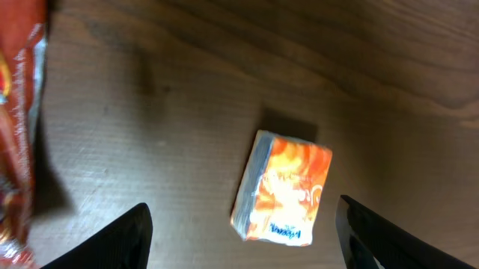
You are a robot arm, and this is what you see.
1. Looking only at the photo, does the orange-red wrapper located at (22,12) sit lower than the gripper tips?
no
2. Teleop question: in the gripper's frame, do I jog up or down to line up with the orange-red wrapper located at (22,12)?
up
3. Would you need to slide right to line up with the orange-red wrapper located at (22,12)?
no
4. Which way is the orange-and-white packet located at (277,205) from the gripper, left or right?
right
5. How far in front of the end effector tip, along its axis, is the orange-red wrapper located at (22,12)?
approximately 58mm
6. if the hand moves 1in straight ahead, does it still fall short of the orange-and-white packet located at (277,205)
yes
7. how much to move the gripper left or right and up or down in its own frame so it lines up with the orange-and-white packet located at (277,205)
right: 26mm and down: 38mm
